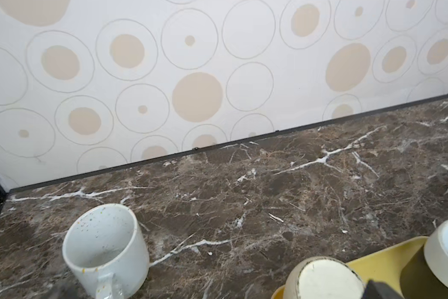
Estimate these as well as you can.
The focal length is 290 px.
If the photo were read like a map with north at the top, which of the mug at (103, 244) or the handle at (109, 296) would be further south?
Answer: the handle
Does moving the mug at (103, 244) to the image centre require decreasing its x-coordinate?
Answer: no
